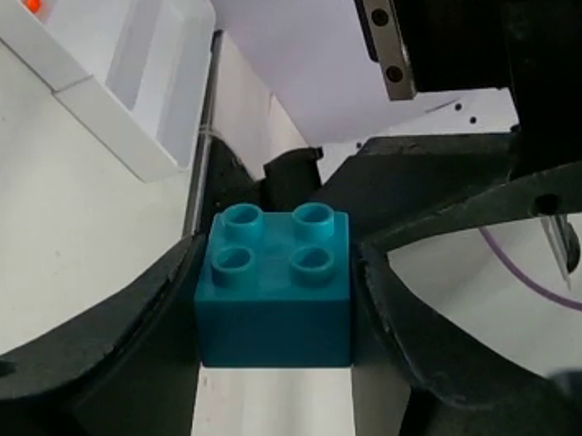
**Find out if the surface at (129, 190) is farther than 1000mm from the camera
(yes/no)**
No.

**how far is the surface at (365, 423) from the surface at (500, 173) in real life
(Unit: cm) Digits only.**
9.3

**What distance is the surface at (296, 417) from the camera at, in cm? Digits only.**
77.9

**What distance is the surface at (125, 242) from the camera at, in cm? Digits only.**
56.0

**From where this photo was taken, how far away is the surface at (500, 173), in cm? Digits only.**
17.5

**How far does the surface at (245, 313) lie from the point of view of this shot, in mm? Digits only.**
128

